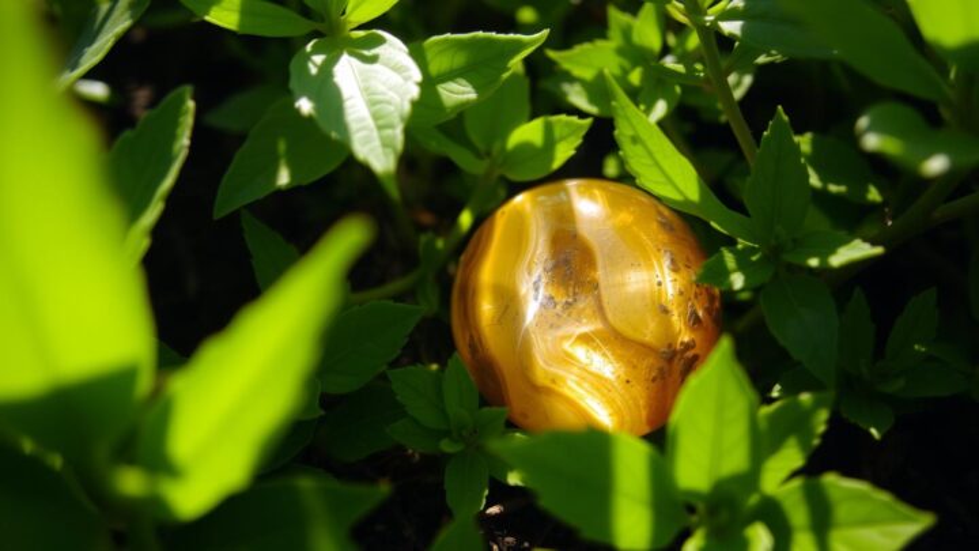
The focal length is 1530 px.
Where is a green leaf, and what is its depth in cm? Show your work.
Pixel: (242, 378)
Opposite edges: (155, 512), (362, 221)
Size in pixels = √((362 - 155)² + (512 - 221)²) = 357 px
Real size ≈ 4.5 cm
Depth = focal length · real size / size in pixels = 1530 · 4.5 / 357 = 19.3 cm
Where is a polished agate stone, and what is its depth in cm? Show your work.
Pixel: (582, 308)
Opposite edges: (454, 286), (718, 329)
Size in pixels = √((718 - 454)² + (329 - 286)²) = 267 px
Real size ≈ 4.7 cm
Depth = focal length · real size / size in pixels = 1530 · 4.7 / 267 = 26.9 cm
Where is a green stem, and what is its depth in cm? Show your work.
Pixel: (446, 248)
Opposite edges: (355, 304), (498, 176)
Size in pixels = √((498 - 355)² + (304 - 176)²) = 192 px
Real size ≈ 3.8 cm
Depth = focal length · real size / size in pixels = 1530 · 3.8 / 192 = 30.3 cm
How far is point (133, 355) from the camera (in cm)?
19.4
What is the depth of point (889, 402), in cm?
28.4
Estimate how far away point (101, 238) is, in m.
0.185
